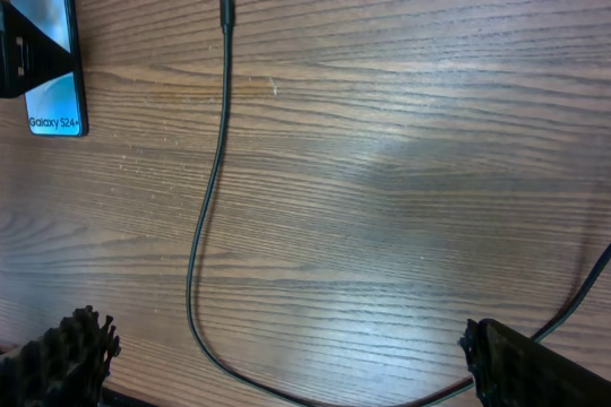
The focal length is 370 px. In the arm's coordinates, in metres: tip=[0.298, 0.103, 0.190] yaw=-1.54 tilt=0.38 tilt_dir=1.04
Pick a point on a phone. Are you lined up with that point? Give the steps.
Phone: pixel (57, 102)
Spot straight below the gripper: (380, 191)
Error right in the picture ~ -0.313 m
Error up in the picture ~ 0.066 m
Picture right, in the arm's axes = (cos(yaw), sin(yaw)) = (cos(-1.54), sin(-1.54)) = (0.031, -1.000)
Picture up, in the arm's axes = (-sin(yaw), cos(yaw)) = (1.000, 0.031)
Move = error right * picture right + error up * picture up = -0.313 * (0.031, -1.000) + 0.066 * (1.000, 0.031) = (0.056, 0.315) m
Target = tip + move = (0.298, 0.103) + (0.056, 0.315) = (0.354, 0.418) m
Length of the move = sqrt(0.056**2 + 0.315**2) = 0.320 m
Lined up (within 0.02 m)? 0.320 >= 0.02, so no
